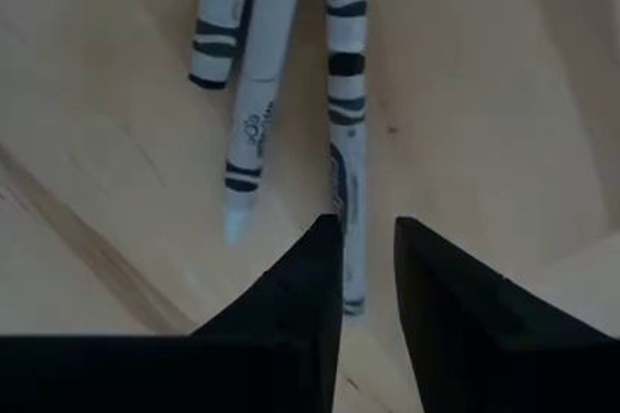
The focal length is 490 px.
1. Poking the silvery-white crayon at pixel column 346, row 39 so it drifts away from the silvery-grey crayon at pixel column 218, row 36: right or left side, as the camera sees it?
Left.
2. To approach the silvery-white crayon at pixel column 346, row 39 from the side facing the silvery-grey crayon at pixel column 218, row 36, do I come in from the right or left, in the camera view?
Left.
